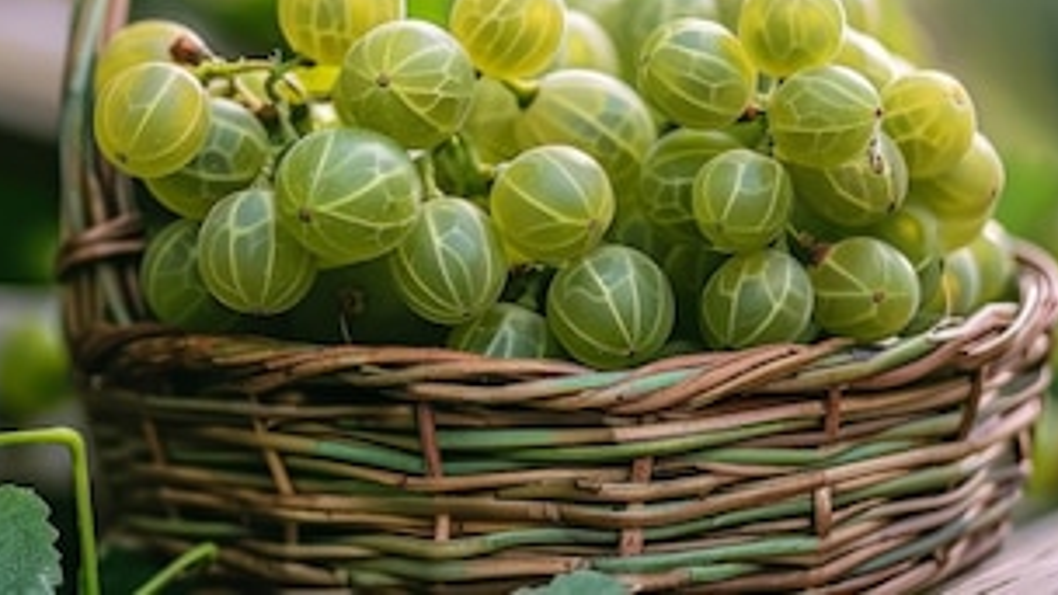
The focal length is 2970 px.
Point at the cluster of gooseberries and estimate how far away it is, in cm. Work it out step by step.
Location: (565, 151)
Edge pixels: (113, 158), (997, 151)
Apparent size = sqrt((997 - 113)^2 + (158 - 151)^2) = 884 px
Physical size: about 13.5 cm
Depth = focal length * physical size / apparent size = 2970 * 13.5 / 884 = 45.4 cm
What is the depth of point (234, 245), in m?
0.440
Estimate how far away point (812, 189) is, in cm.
45.4
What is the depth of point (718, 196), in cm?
43.9
